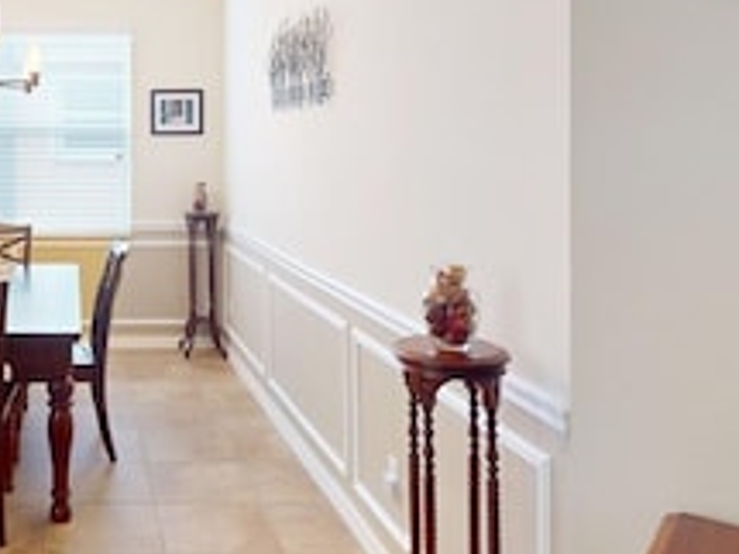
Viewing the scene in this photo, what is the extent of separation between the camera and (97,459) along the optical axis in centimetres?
396

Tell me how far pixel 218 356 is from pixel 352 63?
10.3 ft

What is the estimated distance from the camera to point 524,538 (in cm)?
235

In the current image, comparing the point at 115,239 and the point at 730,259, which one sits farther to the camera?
the point at 115,239

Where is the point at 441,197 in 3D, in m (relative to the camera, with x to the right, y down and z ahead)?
(0.17, -0.23, 2.62)

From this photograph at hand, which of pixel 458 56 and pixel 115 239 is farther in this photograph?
pixel 115 239

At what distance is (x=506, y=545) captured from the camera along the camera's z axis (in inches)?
96.4

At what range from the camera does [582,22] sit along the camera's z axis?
6.33 ft

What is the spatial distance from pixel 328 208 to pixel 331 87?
1.58ft

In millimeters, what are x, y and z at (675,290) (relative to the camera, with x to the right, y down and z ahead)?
(531, 7, 1955)

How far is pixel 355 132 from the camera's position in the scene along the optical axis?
10.9 ft

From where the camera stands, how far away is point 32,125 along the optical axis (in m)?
5.77

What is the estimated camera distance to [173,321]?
20.5ft

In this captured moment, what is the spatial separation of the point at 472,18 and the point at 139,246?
4.17 metres

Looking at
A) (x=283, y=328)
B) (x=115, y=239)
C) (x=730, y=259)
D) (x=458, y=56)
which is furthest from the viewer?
(x=115, y=239)

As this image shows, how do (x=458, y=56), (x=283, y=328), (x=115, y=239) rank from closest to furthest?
(x=458, y=56) → (x=283, y=328) → (x=115, y=239)

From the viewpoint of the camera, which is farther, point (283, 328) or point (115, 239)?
point (115, 239)

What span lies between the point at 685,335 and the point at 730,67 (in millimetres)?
504

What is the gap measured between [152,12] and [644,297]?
4791 mm

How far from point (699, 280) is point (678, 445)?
32 centimetres

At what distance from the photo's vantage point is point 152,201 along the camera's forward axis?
6095mm

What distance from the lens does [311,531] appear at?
349 cm

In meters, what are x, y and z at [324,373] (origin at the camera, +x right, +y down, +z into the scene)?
(-0.22, 0.38, 3.79)
